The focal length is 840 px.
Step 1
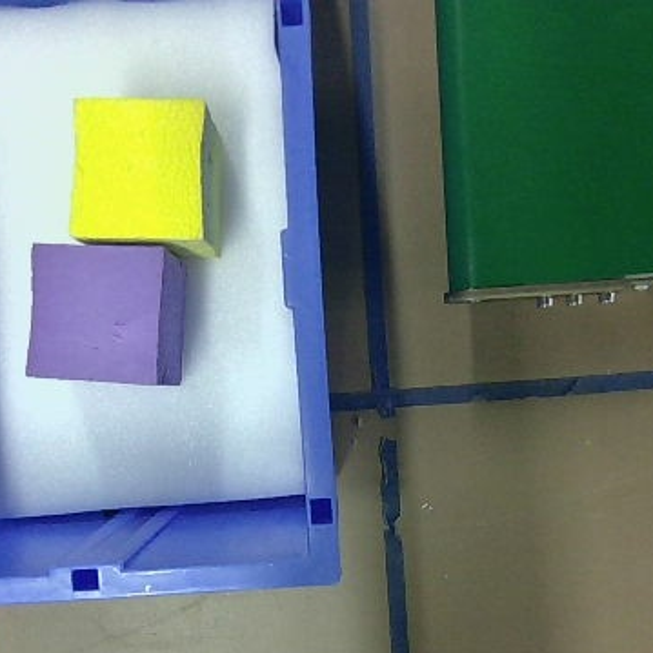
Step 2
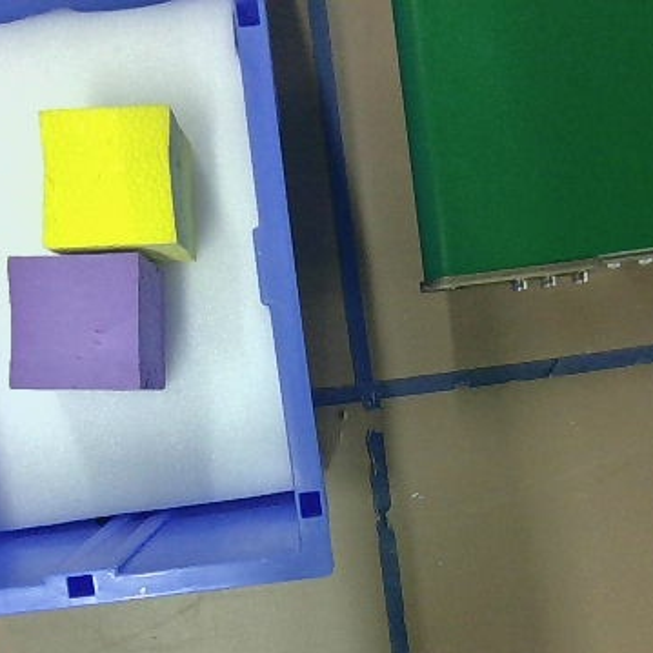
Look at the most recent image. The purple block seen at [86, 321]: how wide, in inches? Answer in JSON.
{"estimate_in": 2.9}

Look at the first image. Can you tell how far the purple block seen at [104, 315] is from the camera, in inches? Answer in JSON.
{"estimate_in": 14.6}

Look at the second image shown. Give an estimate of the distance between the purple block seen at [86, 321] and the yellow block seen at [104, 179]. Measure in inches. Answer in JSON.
{"estimate_in": 2.5}

